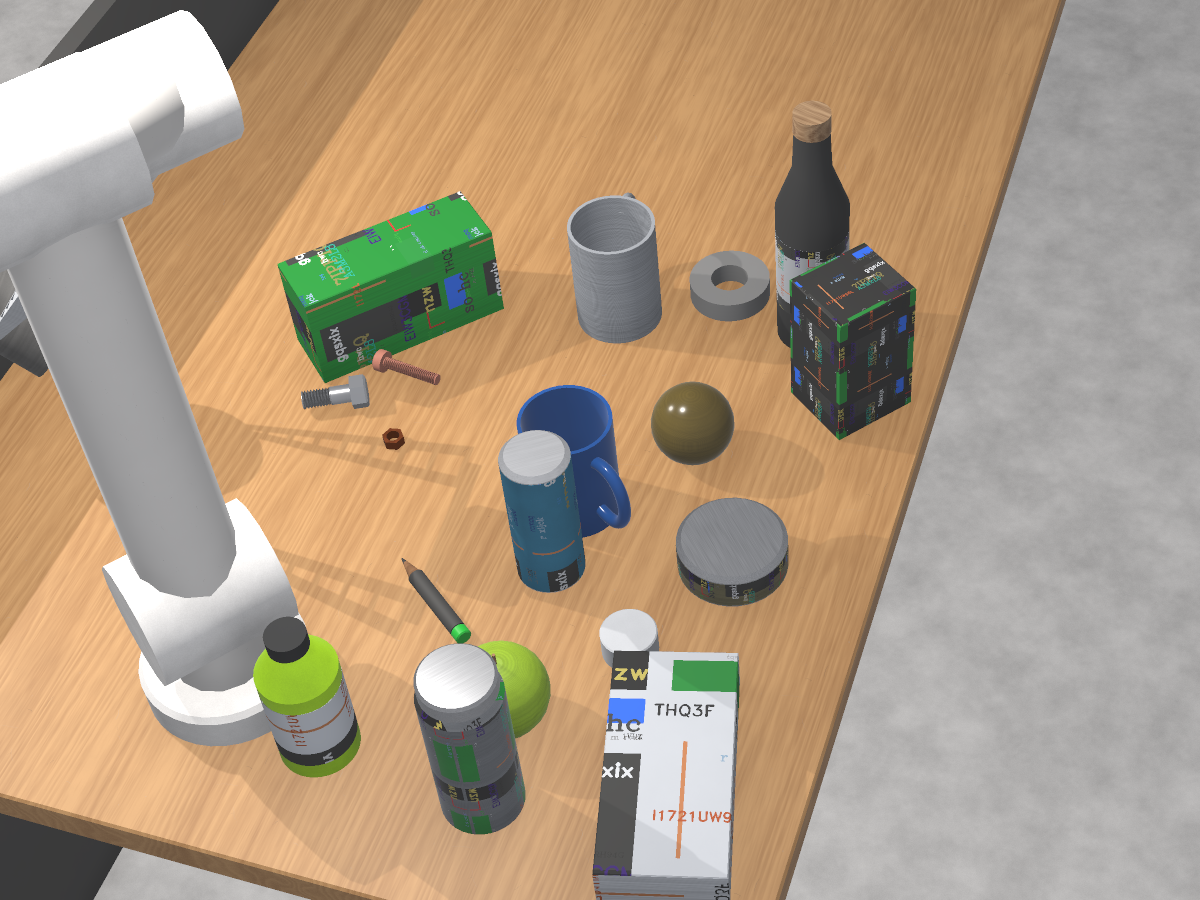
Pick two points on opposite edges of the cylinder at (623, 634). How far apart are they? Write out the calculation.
True size ≈ 4.2 cm
Opposite edges: (601, 643), (655, 624)
Size in pixels = √((655 - 601)² + (643 - 624)²) = 57 px
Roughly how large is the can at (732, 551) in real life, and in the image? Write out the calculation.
True size ≈ 8.3 cm
Opposite edges: (676, 554), (787, 550)
Size in pixels = √((787 - 676)² + (554 - 550)²) = 111 px
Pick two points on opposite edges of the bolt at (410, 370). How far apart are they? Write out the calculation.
True size ≈ 6.2 cm
Opposite edges: (373, 357), (439, 380)
Size in pixels = √((439 - 373)² + (380 - 357)²) = 70 px
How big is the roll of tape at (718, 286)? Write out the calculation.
True size ≈ 6.8 cm
Opposite edges: (690, 286), (769, 286)
Size in pixels = 769 - 690 = 79 px
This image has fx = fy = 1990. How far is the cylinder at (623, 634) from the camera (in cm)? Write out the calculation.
Depth = focal length · true size / size in pixels = 1990 · 4.2 / 57 = 146.6 cm
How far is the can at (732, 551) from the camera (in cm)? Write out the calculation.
Depth = focal length · true size / size in pixels = 1990 · 8.3 / 111 = 148.8 cm
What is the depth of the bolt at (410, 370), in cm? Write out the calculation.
Depth = focal length · true size / size in pixels = 1990 · 6.2 / 70 = 176.3 cm
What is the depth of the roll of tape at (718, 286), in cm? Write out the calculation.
Depth = focal length · true size / size in pixels = 1990 · 6.8 / 79 = 171.3 cm
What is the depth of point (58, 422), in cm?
169.4
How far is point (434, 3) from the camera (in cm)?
206.1
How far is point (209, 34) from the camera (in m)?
1.96
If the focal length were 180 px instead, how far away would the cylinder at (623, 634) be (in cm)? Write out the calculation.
Depth = focal length · true size / size in pixels = 180 · 4.2 / 57 = 13.3 cm
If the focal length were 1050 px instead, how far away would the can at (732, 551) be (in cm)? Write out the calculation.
Depth = focal length · true size / size in pixels = 1050 · 8.3 / 111 = 78.5 cm
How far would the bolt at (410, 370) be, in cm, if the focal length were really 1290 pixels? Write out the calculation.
Depth = focal length · true size / size in pixels = 1290 · 6.2 / 70 = 114.3 cm
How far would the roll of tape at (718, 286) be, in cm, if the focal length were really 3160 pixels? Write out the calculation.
Depth = focal length · true size / size in pixels = 3160 · 6.8 / 79 = 272.0 cm
